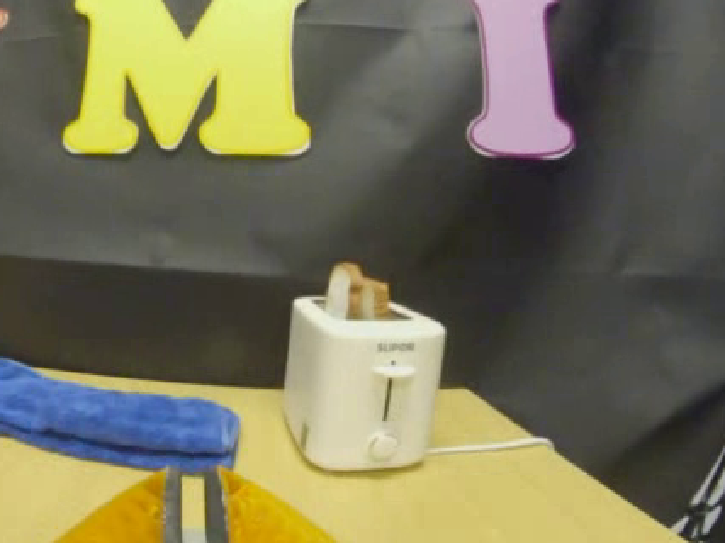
Okay, the spot at (65,146) versus the spot at (231,419): which one's closer to the camera?
A) the spot at (65,146)
B) the spot at (231,419)
Answer: B
How far are the spot at (51,195) and the spot at (231,419) from each other?
A) 20 cm
B) 4 cm
C) 43 cm
D) 9 cm
Answer: C
how far is the spot at (65,146) from the spot at (649,387) in real life
A) 63 cm
B) 94 cm
Answer: B
Does the gap between the lens and the spot at (481,316) exceed 30 cm?
A) Yes
B) No
Answer: A
How far away does the spot at (634,319) sit from the point where this was shot?
A) 70 cm
B) 151 cm
Answer: A
depth from camera for the spot at (649,387)
A) 150 cm
B) 70 cm
Answer: B
